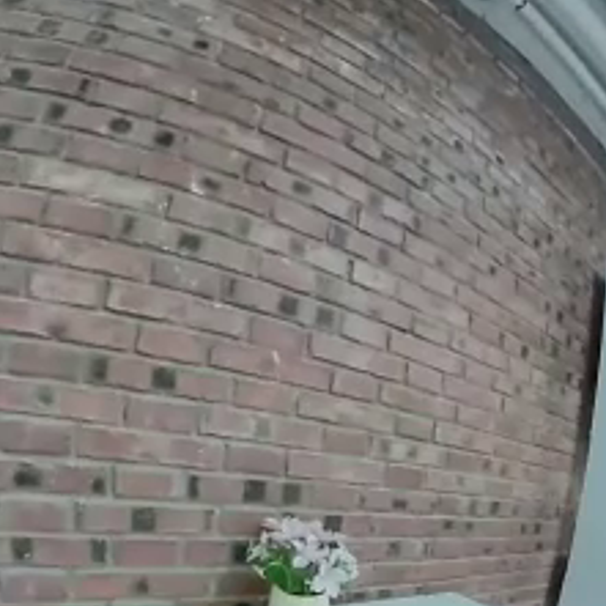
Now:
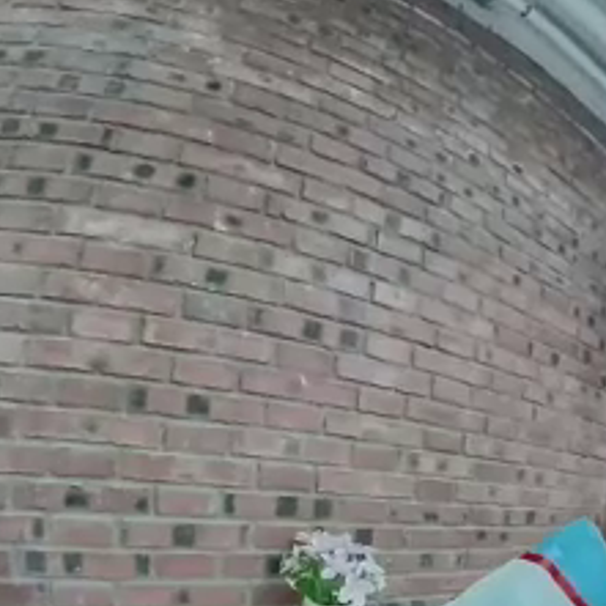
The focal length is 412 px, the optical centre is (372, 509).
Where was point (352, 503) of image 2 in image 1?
[321, 488]
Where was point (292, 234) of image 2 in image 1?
[271, 203]
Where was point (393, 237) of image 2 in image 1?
[375, 216]
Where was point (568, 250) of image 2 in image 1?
[543, 245]
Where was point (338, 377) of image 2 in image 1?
[312, 356]
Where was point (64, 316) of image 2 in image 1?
[22, 275]
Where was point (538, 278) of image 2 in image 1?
[513, 270]
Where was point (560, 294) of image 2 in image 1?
[533, 288]
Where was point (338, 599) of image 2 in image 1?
[311, 588]
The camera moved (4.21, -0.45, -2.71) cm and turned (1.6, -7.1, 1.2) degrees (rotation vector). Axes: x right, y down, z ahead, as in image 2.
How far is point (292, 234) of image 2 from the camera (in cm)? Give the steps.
In image 1: (271, 203)
Lens distortion: too large to triangulate
Depth by eye ≈ 69.4 cm
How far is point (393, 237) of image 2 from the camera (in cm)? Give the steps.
In image 1: (375, 216)
Lens distortion: too large to triangulate
Depth by eye ≈ 79.4 cm
